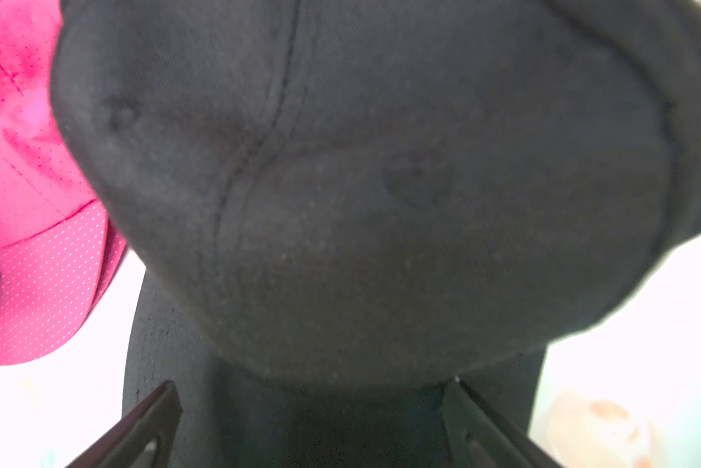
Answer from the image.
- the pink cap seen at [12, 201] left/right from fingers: 19.5 centimeters to the left
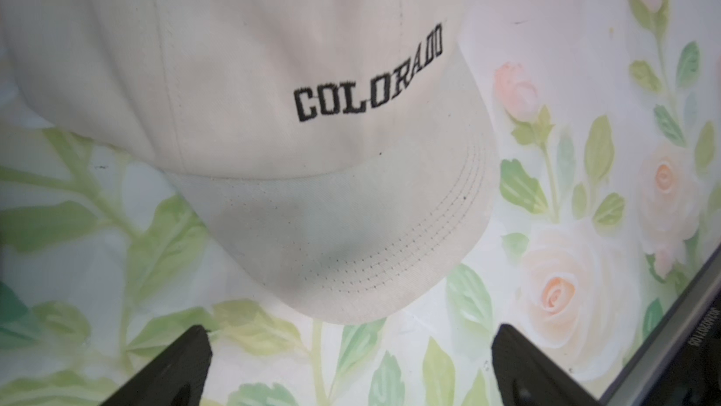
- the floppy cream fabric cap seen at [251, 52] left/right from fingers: 3.4 centimeters to the left
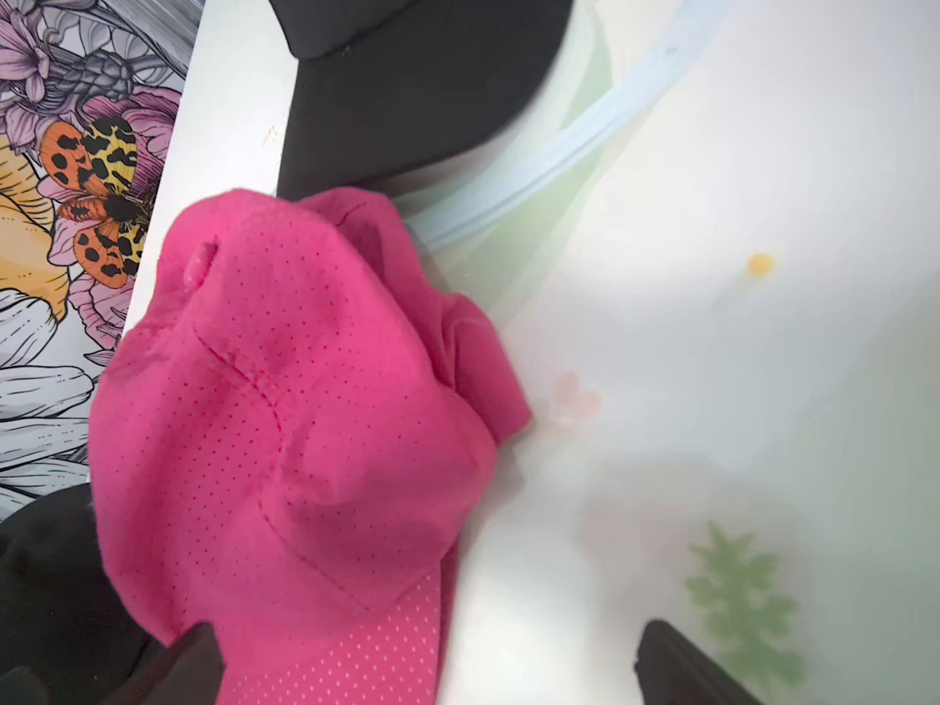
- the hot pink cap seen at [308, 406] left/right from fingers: 3.5 centimeters to the left
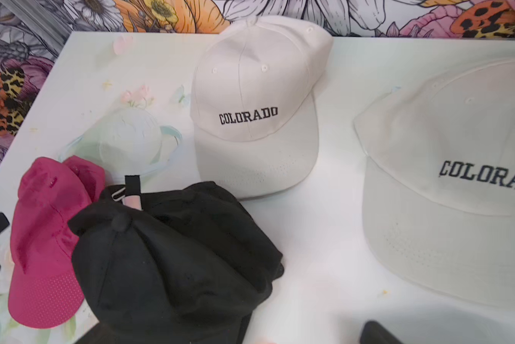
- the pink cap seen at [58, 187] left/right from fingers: 26.0 centimeters to the left
